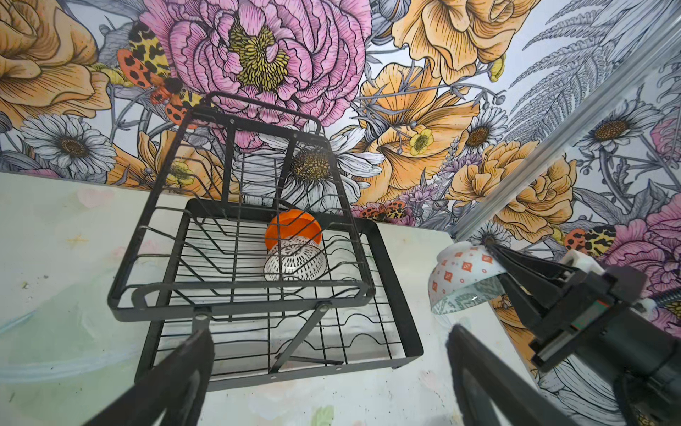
The white lattice bowl @ <295, 263> to the spot @ <464, 280>, how far? Roughly is fine. Answer: Approximately 255 millimetres
please estimate depth for the orange bowl @ <293, 228>
Roughly is fine. Answer: Approximately 456 millimetres
how far away is the white lattice bowl @ <295, 263> from the camera in this shot
Roughly is fine. Answer: Approximately 408 millimetres
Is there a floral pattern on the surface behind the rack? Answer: Yes, it is covered in large printed flowers.
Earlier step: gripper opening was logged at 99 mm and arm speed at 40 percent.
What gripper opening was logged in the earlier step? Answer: 99 mm
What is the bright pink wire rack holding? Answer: The rack is black; it holds bowls.
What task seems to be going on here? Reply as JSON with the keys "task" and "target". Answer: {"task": "putting bowls in or taking them out", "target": "dish rack"}
